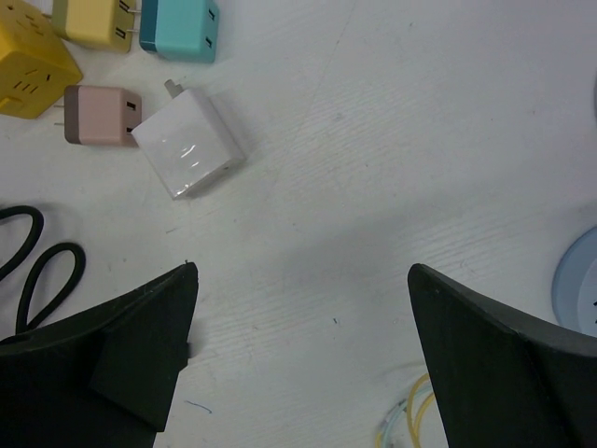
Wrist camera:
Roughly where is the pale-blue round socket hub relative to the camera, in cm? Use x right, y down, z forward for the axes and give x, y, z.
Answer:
(17.4, 3.2, 23.4)
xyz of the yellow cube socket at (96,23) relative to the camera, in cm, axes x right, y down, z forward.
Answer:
(-14.1, -13.9, 24.5)
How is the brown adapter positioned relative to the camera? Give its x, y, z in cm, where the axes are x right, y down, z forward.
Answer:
(-14.0, -7.9, 25.2)
